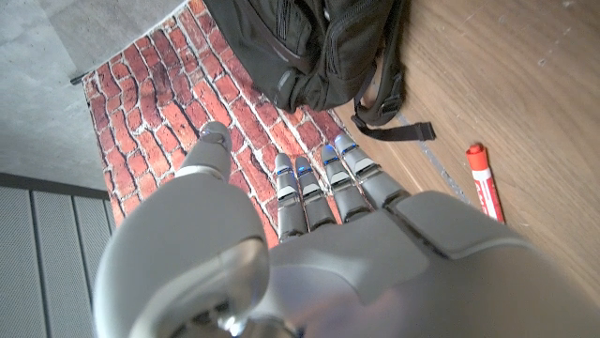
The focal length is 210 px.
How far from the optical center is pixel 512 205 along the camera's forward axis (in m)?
0.250

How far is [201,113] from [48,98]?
30.57 inches

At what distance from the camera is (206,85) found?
28.98 inches

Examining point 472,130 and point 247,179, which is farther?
point 247,179

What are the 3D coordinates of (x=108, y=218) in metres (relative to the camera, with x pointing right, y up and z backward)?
(-1.340, -0.288, -1.495)

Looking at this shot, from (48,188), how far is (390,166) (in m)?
1.871

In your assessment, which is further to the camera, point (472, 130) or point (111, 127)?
point (111, 127)

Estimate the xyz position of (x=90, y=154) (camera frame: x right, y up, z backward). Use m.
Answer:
(-1.234, 0.111, -1.257)

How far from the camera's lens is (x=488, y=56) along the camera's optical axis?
0.198m

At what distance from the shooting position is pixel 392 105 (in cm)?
32.7

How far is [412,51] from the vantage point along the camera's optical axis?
276 mm

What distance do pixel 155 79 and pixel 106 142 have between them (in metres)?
0.291

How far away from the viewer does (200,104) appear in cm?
73.8

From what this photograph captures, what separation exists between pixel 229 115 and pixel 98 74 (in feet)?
2.174

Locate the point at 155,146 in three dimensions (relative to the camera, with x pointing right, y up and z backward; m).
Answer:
(-0.503, 0.091, -0.749)

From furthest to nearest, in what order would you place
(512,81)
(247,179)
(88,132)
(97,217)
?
(97,217) > (88,132) > (247,179) > (512,81)

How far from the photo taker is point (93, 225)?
1.381 metres

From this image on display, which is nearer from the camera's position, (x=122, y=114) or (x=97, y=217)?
(x=122, y=114)

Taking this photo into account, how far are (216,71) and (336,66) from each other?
24.85 inches

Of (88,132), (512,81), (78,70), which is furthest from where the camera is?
(88,132)

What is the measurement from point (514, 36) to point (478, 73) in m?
0.042

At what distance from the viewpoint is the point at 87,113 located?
105.3cm

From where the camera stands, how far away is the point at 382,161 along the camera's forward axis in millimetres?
530
